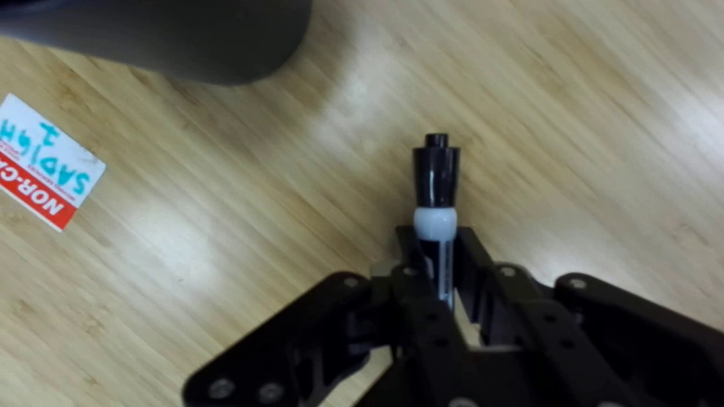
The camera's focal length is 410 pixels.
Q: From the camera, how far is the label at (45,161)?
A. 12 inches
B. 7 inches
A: B
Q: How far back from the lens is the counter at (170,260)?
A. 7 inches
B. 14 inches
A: A
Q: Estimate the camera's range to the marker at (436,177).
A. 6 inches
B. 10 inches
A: A
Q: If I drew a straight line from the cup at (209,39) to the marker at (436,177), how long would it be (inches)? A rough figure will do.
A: 3 inches
